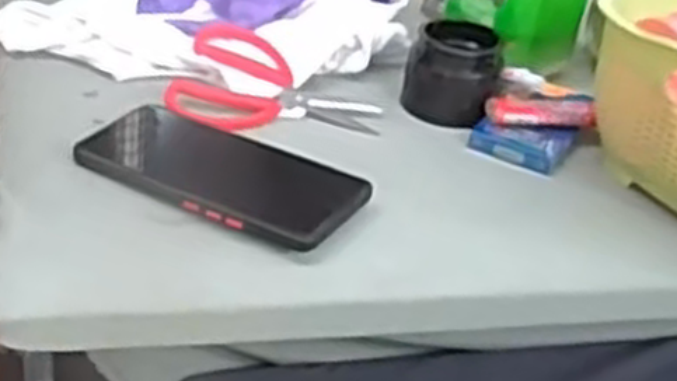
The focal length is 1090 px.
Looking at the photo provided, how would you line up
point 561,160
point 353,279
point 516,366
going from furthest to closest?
point 516,366
point 561,160
point 353,279

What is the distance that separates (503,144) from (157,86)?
225 millimetres

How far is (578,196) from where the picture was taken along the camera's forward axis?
66.7 cm

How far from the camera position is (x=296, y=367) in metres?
0.79

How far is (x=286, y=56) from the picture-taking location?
0.74 m

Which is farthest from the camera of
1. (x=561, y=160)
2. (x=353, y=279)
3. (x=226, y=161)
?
(x=561, y=160)

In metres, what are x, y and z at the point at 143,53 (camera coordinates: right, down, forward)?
(-0.130, -0.091, 0.721)

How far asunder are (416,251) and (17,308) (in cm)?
21.1

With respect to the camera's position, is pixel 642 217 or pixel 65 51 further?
pixel 65 51

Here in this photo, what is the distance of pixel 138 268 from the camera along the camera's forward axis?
1.799ft

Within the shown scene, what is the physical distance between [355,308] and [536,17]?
0.960ft

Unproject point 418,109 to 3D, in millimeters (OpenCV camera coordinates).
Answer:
(53, -53, 731)

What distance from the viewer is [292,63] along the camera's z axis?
0.74 metres

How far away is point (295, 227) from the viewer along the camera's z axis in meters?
0.58

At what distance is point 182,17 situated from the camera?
2.469 feet

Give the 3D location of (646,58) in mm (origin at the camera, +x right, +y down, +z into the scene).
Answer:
(172, -74, 628)

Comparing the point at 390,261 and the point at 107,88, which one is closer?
the point at 390,261

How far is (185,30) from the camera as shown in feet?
2.44

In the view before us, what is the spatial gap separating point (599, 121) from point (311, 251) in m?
0.22

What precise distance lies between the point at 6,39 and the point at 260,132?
199 millimetres

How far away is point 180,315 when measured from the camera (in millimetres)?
533

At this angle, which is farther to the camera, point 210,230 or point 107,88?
point 107,88

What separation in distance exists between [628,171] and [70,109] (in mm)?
342
